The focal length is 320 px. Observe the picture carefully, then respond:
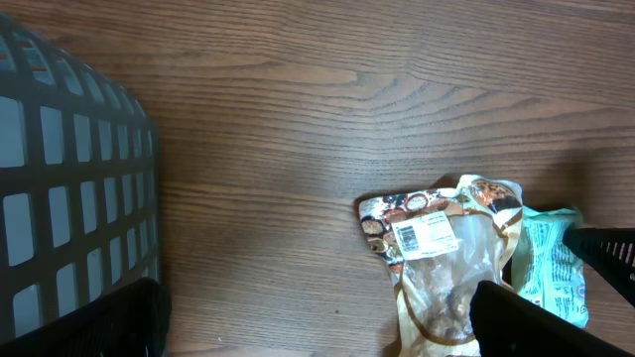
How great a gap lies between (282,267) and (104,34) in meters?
0.273

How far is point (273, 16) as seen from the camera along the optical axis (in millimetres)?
298

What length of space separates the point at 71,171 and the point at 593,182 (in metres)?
0.442

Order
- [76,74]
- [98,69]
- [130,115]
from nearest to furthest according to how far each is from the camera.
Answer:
[76,74] < [130,115] < [98,69]

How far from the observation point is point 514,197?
307mm

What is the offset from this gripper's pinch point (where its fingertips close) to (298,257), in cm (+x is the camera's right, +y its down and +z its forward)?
(-2.0, 4.4, 22.6)

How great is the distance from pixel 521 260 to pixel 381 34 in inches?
9.98

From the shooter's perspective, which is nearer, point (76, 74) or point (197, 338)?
point (76, 74)

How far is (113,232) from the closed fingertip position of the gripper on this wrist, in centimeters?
15.7

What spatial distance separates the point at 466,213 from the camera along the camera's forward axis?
0.967ft

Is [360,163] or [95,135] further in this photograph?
[360,163]

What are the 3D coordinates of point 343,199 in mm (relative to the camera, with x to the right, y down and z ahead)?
(25, 20, 318)

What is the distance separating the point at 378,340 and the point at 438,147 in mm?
208

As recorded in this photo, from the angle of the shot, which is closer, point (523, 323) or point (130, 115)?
point (523, 323)

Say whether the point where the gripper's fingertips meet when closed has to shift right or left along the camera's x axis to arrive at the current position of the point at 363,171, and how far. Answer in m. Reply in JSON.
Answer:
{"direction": "right", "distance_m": 0.045}

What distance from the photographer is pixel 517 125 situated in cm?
32.1

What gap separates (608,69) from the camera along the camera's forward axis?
322 mm

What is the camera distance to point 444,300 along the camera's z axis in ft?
1.012

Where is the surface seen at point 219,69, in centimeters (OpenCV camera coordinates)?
(-9.2, -10.2, 29.9)

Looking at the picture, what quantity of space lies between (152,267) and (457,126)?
0.309 meters

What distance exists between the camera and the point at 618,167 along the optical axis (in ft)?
1.089

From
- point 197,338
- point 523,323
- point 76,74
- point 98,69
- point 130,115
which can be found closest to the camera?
point 523,323

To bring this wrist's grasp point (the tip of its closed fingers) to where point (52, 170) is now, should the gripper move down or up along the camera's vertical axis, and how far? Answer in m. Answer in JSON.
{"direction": "up", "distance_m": 0.038}

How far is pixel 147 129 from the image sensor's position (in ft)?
0.864

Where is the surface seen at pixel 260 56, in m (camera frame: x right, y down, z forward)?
(-0.054, -0.116, 0.300)

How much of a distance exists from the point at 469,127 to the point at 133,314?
0.320 metres

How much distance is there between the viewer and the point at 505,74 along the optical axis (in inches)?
12.44
